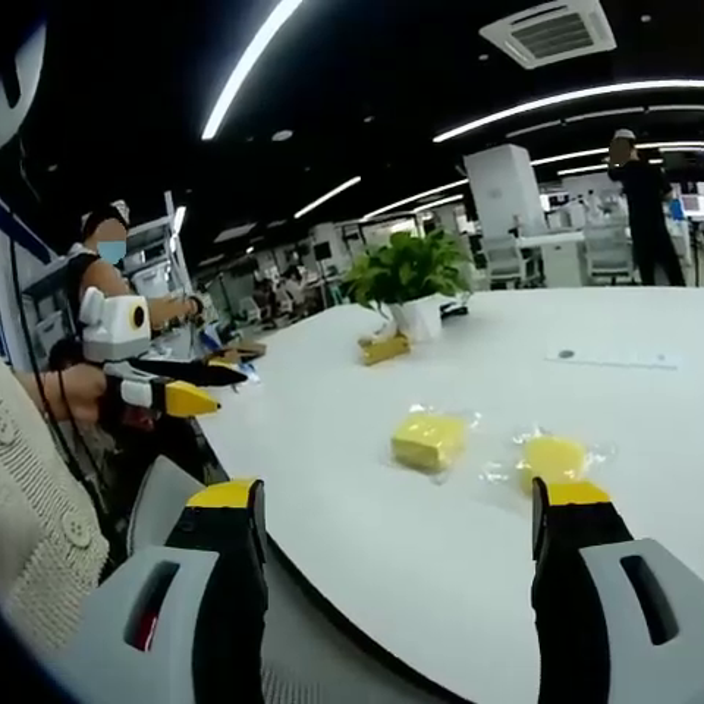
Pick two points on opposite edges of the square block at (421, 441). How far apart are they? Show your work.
Physical size ~ 10.0 cm
Opposite edges: (391, 435), (460, 449)
Size in pixels = sqrt((460 - 391)**2 + (449 - 435)**2) = 70 px
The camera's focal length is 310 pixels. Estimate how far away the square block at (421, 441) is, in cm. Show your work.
Depth = focal length * physical size / size in pixels = 310 * 10.0 / 70 = 44.3 cm
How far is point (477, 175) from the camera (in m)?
5.09
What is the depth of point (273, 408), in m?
0.74
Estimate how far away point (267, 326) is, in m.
5.93
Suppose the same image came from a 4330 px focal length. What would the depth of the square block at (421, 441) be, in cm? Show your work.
Depth = focal length * physical size / size in pixels = 4330 * 10.0 / 70 = 618.6 cm
